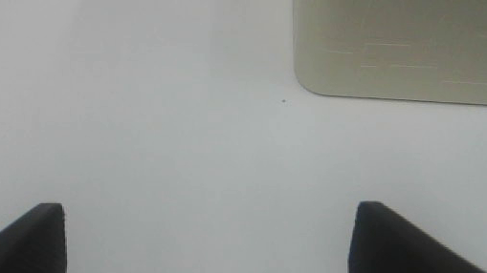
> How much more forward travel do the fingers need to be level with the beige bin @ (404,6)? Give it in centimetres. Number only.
26.0
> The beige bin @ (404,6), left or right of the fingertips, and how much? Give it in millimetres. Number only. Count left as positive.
-152
